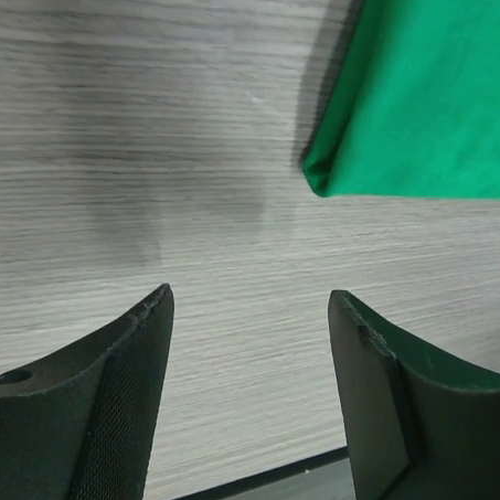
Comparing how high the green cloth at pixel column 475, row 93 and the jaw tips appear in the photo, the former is higher.
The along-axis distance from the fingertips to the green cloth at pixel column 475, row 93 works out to 2.3 inches.
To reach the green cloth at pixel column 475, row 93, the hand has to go right.
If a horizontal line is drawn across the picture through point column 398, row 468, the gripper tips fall above it.
